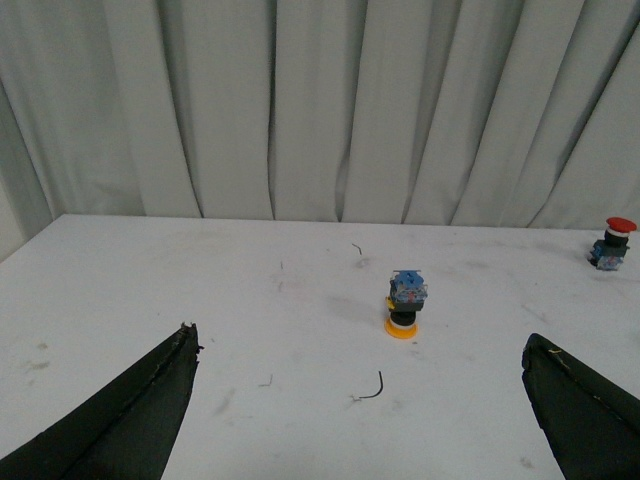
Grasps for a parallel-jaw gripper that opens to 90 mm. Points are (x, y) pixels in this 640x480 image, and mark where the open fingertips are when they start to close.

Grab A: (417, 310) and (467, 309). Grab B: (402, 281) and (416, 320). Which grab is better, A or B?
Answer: B

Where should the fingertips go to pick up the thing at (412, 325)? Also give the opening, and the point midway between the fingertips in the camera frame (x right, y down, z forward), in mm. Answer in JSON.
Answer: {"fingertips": [[380, 300], [429, 298]], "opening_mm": 58, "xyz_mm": [96, 62, 455]}

